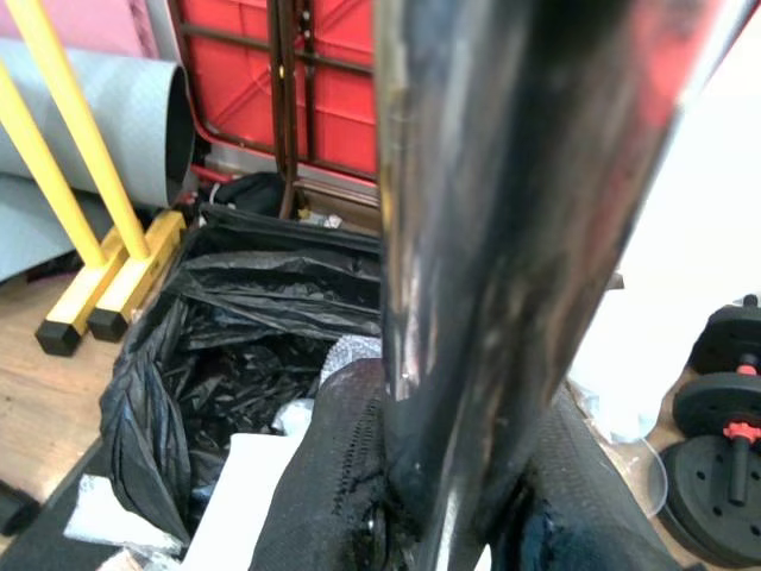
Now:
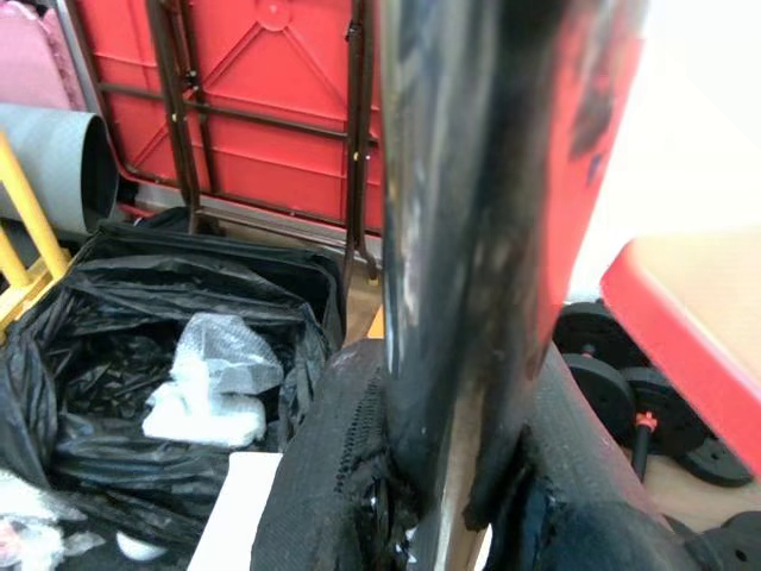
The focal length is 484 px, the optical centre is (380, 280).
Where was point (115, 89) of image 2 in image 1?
[201, 32]
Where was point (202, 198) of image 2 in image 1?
[299, 167]
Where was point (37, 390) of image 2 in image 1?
[164, 425]
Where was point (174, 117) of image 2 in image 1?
[281, 71]
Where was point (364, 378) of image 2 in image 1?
on the gripper
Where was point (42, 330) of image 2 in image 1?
[159, 350]
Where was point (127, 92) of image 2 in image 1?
[216, 36]
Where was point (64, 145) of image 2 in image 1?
[146, 104]
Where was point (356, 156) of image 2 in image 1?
hidden
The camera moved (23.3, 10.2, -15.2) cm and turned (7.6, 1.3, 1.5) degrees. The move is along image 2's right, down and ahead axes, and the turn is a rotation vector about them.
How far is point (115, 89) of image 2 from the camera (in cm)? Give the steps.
In image 1: (201, 32)
Lens distortion: small
With the camera's turn undone = (201, 32) rotated by (-7.6, -1.3, -1.5) degrees = (193, 111)
Disparity in x = 193 - 115 = 78 px
Pixels from centre = 193 - 380 = -187 px
Depth = (focal length · move right - pixels from centre · move ahead) / disparity = (484 · 23.3 - (-187) · (-15.2)) / 78 = (11277.2 - 2842.4) / 78 = 8434.8 / 78 = 108.1 cm
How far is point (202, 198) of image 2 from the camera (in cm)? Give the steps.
In image 1: (299, 167)
Lens distortion: small
With the camera's turn undone = (299, 167) rotated by (-7.6, -1.3, -1.5) degrees = (287, 235)
Disparity in x = 287 - 202 = 85 px
Pixels from centre = 287 - 380 = -93 px
Depth = (focal length · move right - pixels from centre · move ahead) / disparity = (484 · 23.3 - (-93) · (-15.2)) / 85 = (11277.2 - 1413.6) / 85 = 9863.6 / 85 = 116.0 cm
